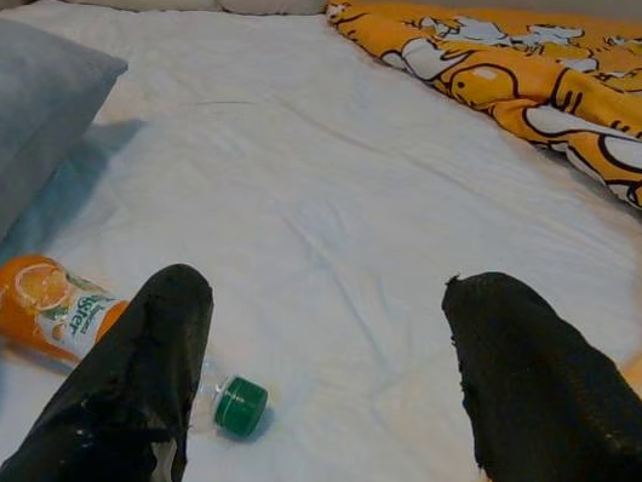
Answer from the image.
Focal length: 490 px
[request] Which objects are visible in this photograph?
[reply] A bottle with an orange label, a grey-blue pillow, a patterned orange fabric, a white sheet and two black gripper fingers are visible.
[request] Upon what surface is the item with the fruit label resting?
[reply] It is resting on a white sheet.
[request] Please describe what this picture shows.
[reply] The picture shows two black gripper fingers above a white sheet, with a green-capped bottle lying behind the left finger, a grey-blue pillow at the left and an orange cartoon-patterned fabric at the upper right.
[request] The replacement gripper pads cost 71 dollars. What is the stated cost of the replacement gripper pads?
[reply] 71 dollars
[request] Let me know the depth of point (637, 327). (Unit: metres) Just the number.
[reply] 0.394
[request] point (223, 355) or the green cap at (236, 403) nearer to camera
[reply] green cap at (236, 403)
